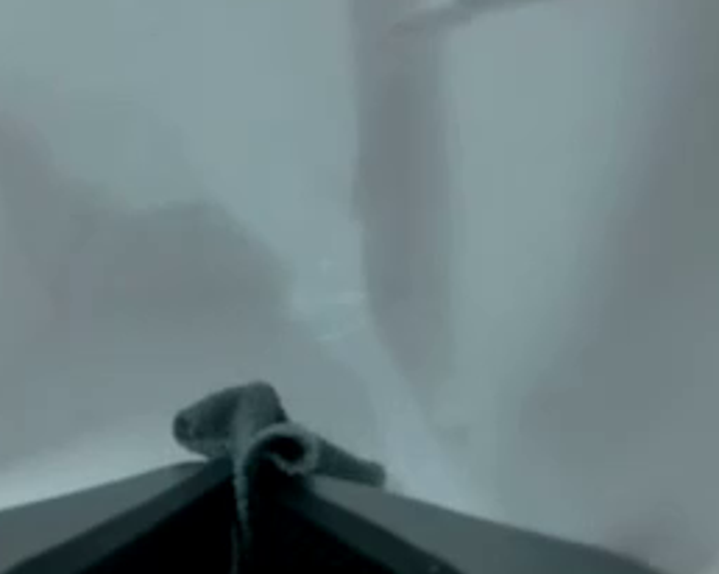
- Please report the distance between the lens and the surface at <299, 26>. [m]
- ~0.152 m
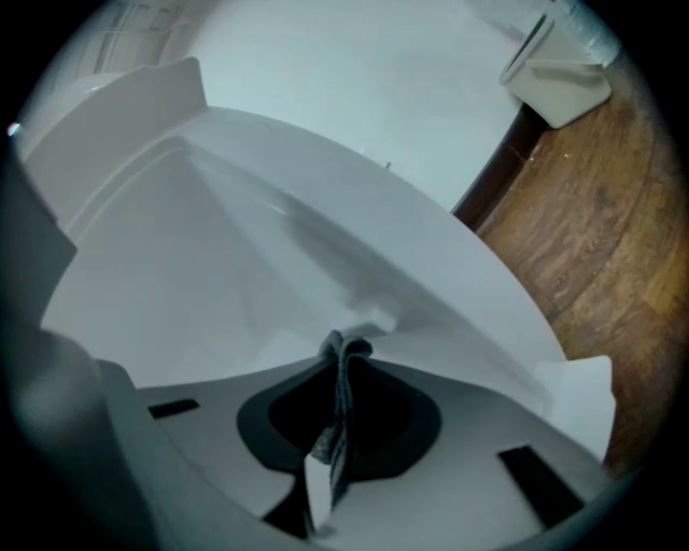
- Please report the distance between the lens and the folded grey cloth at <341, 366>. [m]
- ~0.095 m
